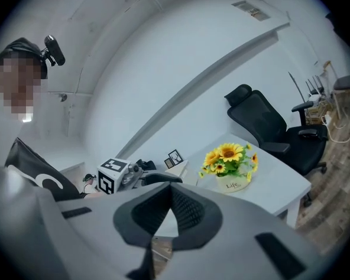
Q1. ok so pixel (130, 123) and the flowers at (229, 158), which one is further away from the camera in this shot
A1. pixel (130, 123)

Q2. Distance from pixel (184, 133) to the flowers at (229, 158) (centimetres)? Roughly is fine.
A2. 87cm

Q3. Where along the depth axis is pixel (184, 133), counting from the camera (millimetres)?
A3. 1100mm

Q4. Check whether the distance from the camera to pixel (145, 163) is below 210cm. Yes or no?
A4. yes

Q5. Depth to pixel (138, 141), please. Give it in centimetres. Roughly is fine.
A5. 134cm

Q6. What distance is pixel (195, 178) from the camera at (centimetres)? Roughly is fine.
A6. 48cm

